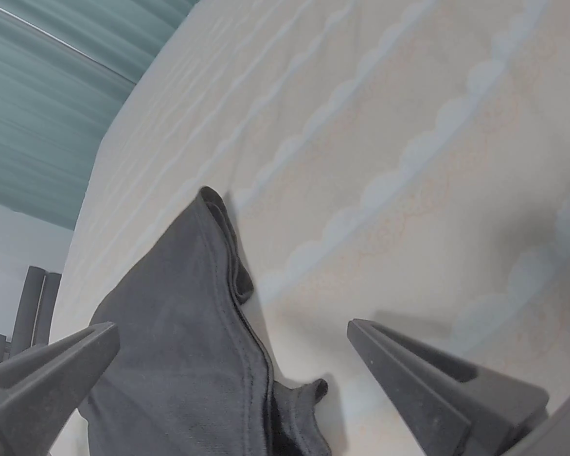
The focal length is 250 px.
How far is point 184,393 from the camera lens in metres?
0.147

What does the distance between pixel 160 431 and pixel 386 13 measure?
358 millimetres

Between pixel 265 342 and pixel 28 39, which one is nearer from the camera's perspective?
pixel 265 342

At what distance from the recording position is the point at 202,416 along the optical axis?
0.130 meters

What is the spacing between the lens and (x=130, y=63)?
110.1 centimetres

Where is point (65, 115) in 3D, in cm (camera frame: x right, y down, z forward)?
(-139.8, -72.2, 112.9)

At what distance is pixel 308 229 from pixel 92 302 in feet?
1.357

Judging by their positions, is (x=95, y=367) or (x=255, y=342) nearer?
(x=95, y=367)

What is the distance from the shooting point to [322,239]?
0.472 feet

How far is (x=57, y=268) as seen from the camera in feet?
5.282

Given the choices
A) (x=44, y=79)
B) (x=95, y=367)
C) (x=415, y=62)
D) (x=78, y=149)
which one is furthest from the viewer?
(x=78, y=149)

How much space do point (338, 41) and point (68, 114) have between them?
1807 millimetres

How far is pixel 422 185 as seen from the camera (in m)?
0.118

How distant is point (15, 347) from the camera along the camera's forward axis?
1.052 meters

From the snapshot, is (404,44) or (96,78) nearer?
(404,44)

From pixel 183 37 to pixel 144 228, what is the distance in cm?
71.2

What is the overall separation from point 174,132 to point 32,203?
2.247m

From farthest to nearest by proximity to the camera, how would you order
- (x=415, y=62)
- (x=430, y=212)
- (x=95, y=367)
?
(x=415, y=62) > (x=430, y=212) > (x=95, y=367)

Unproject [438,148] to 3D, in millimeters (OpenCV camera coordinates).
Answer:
(78, -37, 117)

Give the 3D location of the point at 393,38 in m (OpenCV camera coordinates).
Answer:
(0.084, -0.129, 0.147)

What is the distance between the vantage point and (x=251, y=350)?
0.456 ft

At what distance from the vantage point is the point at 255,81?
0.785 feet

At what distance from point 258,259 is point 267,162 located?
75 mm
